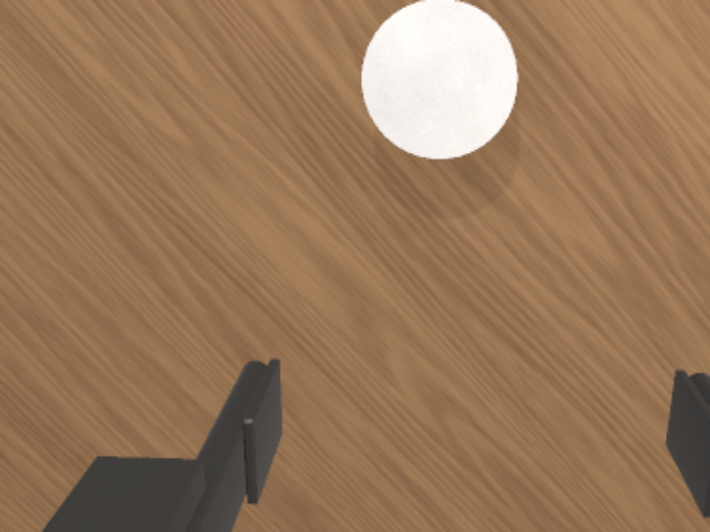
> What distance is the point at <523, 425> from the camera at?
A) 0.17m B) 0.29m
B
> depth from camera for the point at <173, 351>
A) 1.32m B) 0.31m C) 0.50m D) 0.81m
B
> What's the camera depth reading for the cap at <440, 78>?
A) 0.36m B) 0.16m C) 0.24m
C
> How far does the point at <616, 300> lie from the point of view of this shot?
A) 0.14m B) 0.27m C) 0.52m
B
